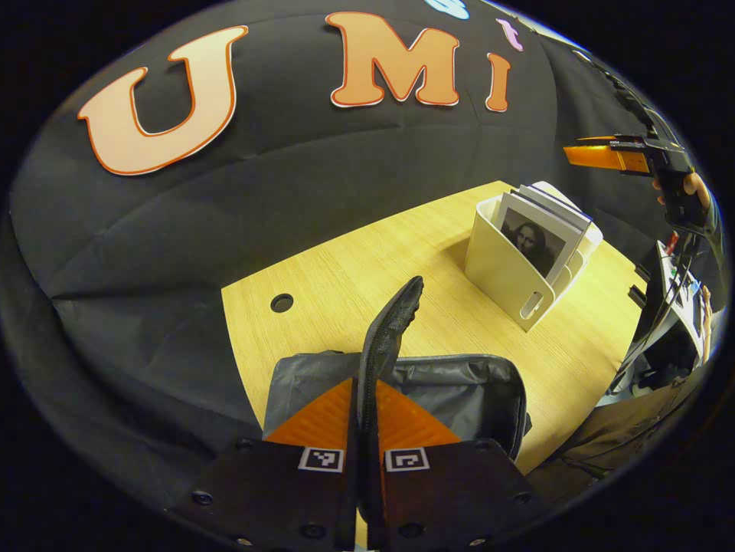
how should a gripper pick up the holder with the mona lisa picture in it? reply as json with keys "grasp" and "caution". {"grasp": "pinch one of the holder's side walls or hook the handle slot, then lift slowly", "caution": "keep it upright so the things inside don't slide out"}
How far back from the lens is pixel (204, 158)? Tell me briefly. It's about 34.1 cm away.
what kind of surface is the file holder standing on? it's standing on a light wood-look tabletop with a round hole in it.
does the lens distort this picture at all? yes, it's a wide fisheye view with curved edges and black corners.
